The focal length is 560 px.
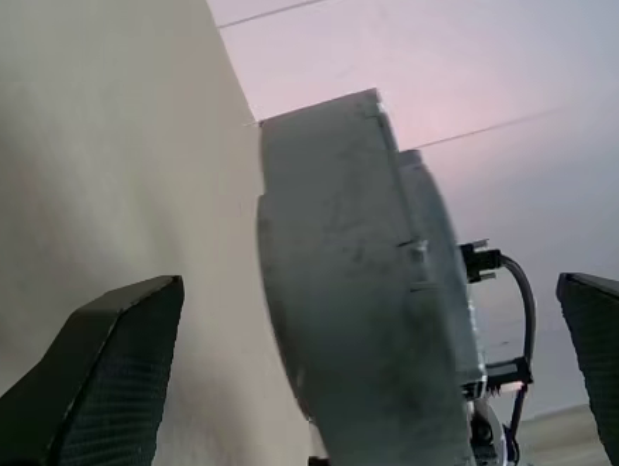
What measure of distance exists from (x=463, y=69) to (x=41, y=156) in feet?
2.337

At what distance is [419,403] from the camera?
0.096m

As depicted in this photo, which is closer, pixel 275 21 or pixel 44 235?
pixel 44 235

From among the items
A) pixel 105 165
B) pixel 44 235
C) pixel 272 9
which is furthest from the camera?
pixel 272 9

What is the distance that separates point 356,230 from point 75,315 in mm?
47

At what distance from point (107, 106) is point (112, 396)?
245 millimetres

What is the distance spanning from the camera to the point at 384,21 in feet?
2.437

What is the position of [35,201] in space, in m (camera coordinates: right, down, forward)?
(-0.098, -0.011, 0.198)

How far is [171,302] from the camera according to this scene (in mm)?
97

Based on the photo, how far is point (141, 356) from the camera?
0.082 metres

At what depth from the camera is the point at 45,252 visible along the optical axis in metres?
0.194

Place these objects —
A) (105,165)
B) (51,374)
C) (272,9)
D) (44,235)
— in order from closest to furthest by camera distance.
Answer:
1. (51,374)
2. (44,235)
3. (105,165)
4. (272,9)

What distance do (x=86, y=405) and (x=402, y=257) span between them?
53 mm

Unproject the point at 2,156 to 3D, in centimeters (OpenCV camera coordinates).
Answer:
(-10.2, -2.6, 18.5)

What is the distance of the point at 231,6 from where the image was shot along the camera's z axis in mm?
687

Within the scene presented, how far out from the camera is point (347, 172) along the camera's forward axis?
0.345 feet

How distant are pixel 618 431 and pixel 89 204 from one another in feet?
0.698

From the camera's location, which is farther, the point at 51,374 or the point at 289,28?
the point at 289,28

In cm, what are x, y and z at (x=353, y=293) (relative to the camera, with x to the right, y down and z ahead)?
(0.7, 1.0, 9.3)

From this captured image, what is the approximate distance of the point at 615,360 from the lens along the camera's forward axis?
3.38 inches

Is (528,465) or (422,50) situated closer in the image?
(528,465)

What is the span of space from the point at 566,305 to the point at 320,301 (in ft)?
0.150

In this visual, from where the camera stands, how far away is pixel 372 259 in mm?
94
